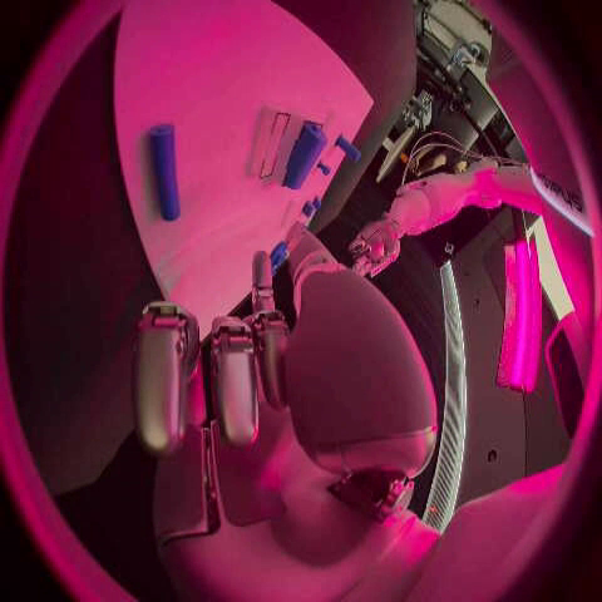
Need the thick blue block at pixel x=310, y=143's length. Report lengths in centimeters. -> About 6 cm, I think.
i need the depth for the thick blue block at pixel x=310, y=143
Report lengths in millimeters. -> The camera is 138 mm from the thick blue block at pixel x=310, y=143.
